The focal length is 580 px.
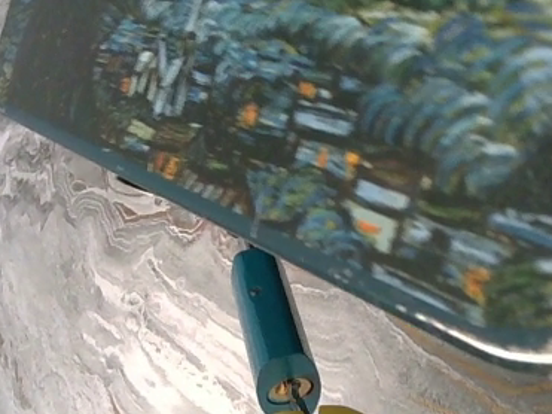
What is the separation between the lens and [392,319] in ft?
0.465

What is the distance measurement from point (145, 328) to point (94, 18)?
13.4 cm

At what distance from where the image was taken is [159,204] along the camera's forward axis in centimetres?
23.1

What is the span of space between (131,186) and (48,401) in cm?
10.9

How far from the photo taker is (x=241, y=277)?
106 millimetres

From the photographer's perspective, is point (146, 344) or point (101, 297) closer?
point (146, 344)

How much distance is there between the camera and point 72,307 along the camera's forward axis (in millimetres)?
269

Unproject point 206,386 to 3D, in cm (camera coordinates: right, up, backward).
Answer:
(-2.3, -5.8, -18.9)

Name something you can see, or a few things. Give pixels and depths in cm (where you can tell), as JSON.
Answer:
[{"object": "starry-night box", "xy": [423, 57]}, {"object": "padlock", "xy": [270, 328], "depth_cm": 9.8}]

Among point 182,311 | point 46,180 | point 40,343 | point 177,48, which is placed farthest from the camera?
point 46,180

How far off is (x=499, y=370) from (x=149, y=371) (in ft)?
0.444

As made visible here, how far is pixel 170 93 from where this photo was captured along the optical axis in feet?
0.302

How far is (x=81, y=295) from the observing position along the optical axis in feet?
0.869

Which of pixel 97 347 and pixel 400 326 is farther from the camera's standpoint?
pixel 97 347

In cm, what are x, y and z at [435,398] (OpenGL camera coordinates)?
(3.6, -4.4, -12.9)

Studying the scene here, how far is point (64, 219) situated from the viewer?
294 millimetres

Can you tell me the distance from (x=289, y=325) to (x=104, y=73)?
0.187ft

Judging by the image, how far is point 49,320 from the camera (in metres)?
0.284
